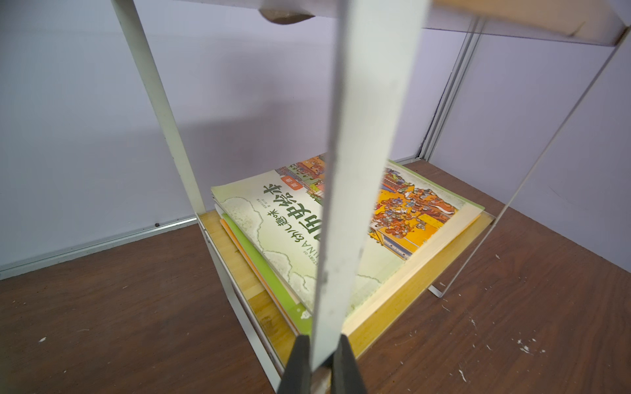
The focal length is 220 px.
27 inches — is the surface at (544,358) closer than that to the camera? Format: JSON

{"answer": true}

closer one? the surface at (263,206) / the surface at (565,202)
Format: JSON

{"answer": "surface at (263,206)"}

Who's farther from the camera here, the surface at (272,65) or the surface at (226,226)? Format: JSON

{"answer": "surface at (272,65)"}

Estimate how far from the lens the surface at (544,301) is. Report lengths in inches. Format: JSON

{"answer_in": 14.7}

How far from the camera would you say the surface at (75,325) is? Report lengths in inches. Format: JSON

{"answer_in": 11.7}

